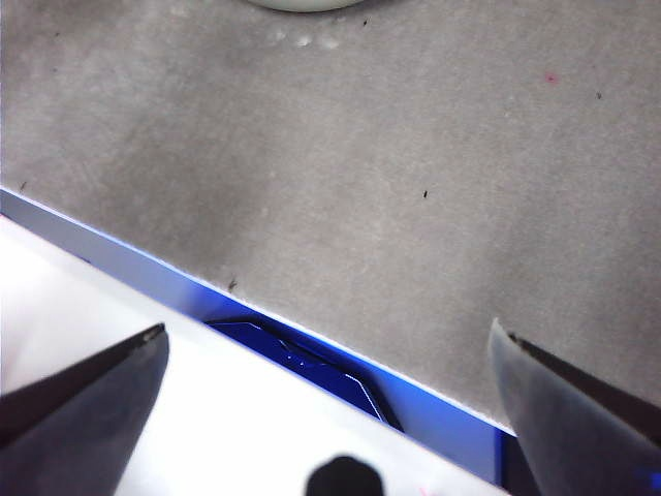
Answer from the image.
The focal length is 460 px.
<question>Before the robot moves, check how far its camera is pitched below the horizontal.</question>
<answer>72°</answer>
